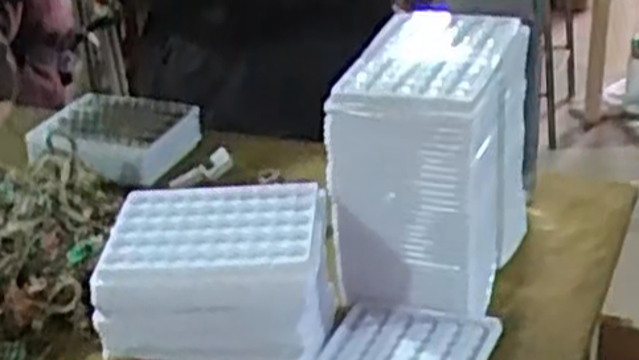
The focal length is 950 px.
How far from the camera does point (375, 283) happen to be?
61.1 cm

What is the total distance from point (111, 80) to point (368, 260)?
175.6 cm

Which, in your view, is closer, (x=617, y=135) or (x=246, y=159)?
(x=246, y=159)

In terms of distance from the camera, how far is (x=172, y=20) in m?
1.081

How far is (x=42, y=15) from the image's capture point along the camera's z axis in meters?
1.414

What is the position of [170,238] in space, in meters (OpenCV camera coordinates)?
(-0.087, 0.034, 0.550)

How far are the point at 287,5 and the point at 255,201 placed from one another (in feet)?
1.140

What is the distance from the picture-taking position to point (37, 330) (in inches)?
24.11

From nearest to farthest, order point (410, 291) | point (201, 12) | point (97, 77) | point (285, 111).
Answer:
point (410, 291)
point (201, 12)
point (285, 111)
point (97, 77)

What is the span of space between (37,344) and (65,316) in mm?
25

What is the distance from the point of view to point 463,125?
1.716 feet

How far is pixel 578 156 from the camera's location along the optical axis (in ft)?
7.486

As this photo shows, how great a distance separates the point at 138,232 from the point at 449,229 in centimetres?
18.3

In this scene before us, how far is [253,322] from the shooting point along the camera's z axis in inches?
21.40

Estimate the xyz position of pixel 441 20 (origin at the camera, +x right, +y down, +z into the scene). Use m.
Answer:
(0.078, -0.102, 0.613)

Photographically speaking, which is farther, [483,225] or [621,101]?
[621,101]

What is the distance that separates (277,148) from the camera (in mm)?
842

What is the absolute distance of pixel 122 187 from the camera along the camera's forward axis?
795 millimetres

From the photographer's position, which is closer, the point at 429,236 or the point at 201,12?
the point at 429,236

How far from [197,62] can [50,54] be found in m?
0.469

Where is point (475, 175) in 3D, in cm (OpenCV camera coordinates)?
(8.9, -0.3, 54.5)

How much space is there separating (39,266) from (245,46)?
460mm

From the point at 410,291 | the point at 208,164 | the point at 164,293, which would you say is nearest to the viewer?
the point at 164,293
